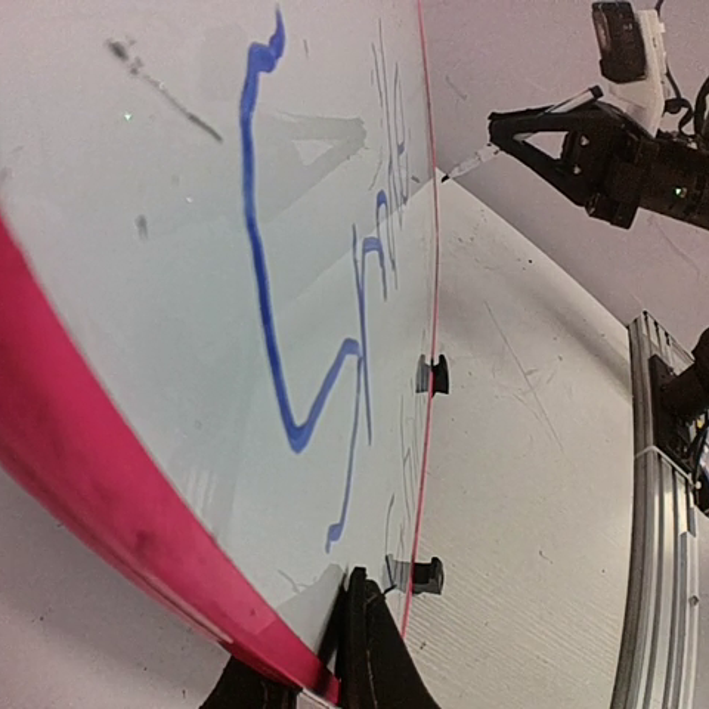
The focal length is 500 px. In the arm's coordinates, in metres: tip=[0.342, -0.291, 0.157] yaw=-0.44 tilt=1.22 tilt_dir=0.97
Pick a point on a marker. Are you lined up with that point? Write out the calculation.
Marker: at (590, 95)
Where the gripper would land if lowered vertically: (187, 661)
Gap right in the picture ≈ 0.157 m
Gap up in the picture ≈ 0.287 m
Picture right, in the arm's axes = (cos(yaw), sin(yaw)) = (cos(-0.44), sin(-0.44)) = (0.905, -0.426)
Picture up, in the arm's axes = (-sin(yaw), cos(yaw)) = (0.426, 0.905)
Move = gap right × picture right + gap up × picture up = 0.157 × (0.905, -0.426) + 0.287 × (0.426, 0.905) = (0.264, 0.193) m
Goal = tip + move = (0.342, -0.291) + (0.264, 0.193) = (0.606, -0.098) m
Distance to move = √(0.264² + 0.193²) = 0.327 m
Lined up (within 0.02 m)? 0.327 ≥ 0.02, so no
